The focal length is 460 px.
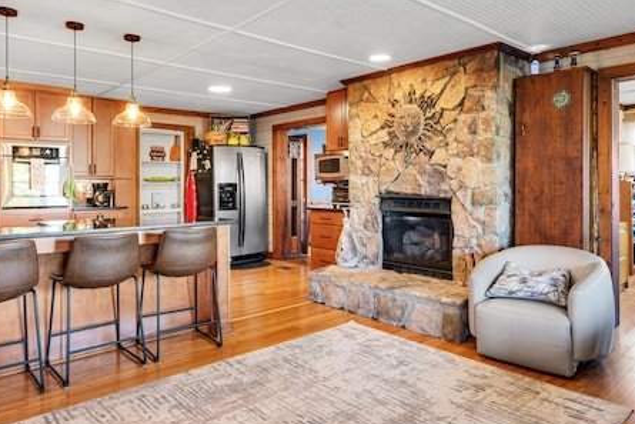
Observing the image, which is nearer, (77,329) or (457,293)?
(77,329)

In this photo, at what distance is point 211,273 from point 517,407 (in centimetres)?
241

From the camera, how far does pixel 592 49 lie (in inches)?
159

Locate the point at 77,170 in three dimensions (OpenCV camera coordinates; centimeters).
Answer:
(-312, -54, 594)

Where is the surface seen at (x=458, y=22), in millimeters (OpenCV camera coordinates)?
(1048, -1410, 3524)

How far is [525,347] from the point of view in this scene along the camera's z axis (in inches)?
125

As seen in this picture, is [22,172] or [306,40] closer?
[306,40]

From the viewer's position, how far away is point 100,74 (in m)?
4.99

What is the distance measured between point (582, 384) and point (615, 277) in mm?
1532

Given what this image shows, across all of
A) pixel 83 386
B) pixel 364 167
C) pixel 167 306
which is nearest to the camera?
pixel 83 386

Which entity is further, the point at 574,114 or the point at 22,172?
the point at 22,172

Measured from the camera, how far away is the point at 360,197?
5.35 meters

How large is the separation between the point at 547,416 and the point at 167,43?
3.84 m

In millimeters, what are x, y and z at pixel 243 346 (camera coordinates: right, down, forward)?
(-591, 1067, 3638)

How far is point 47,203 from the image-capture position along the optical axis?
565 centimetres

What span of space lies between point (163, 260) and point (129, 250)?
0.89 feet

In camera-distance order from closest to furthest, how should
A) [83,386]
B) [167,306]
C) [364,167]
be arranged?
[83,386]
[167,306]
[364,167]

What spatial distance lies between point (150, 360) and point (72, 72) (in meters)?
3.30

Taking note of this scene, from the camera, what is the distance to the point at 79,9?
313 cm

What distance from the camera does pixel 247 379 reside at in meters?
2.99

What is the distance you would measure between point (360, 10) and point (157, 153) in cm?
527

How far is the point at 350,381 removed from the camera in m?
2.95

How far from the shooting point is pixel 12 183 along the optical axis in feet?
17.7
